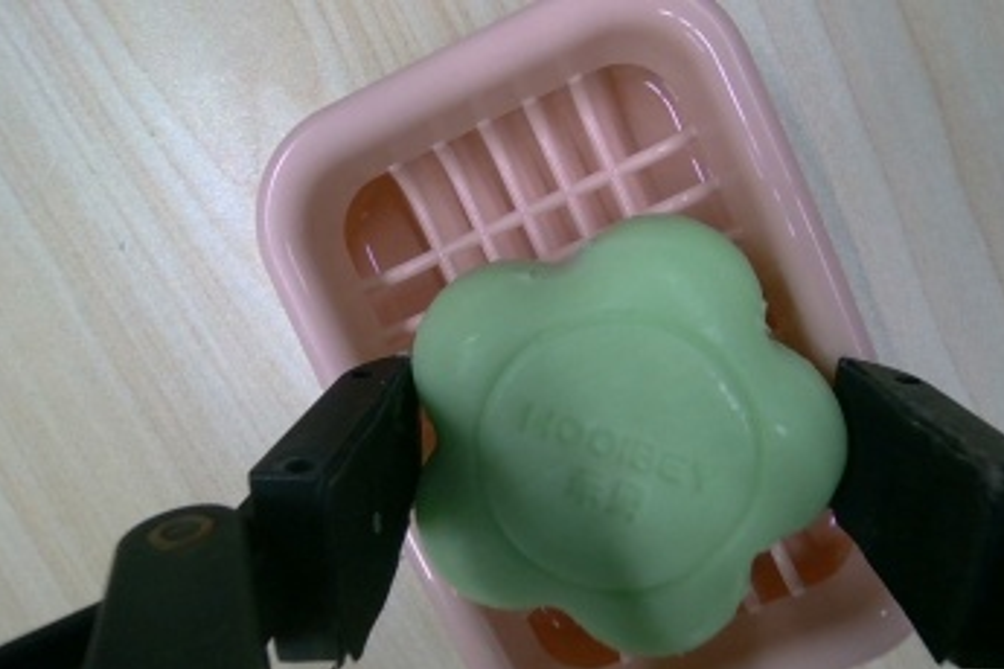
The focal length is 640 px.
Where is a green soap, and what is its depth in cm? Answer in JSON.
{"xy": [630, 437], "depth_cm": 7.1}
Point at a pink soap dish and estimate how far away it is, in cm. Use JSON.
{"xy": [327, 175], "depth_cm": 10.4}
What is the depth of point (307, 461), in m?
0.063
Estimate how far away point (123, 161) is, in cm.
13.7
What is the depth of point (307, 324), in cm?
10.5
